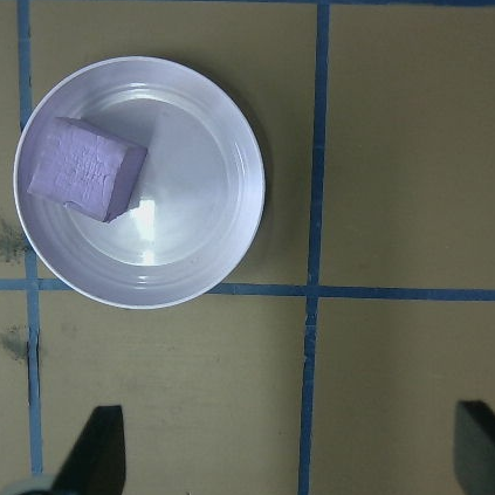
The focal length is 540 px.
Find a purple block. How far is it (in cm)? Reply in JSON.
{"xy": [88, 170], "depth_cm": 39.2}
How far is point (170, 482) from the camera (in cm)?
49.0
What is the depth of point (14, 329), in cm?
47.3
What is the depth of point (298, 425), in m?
0.479
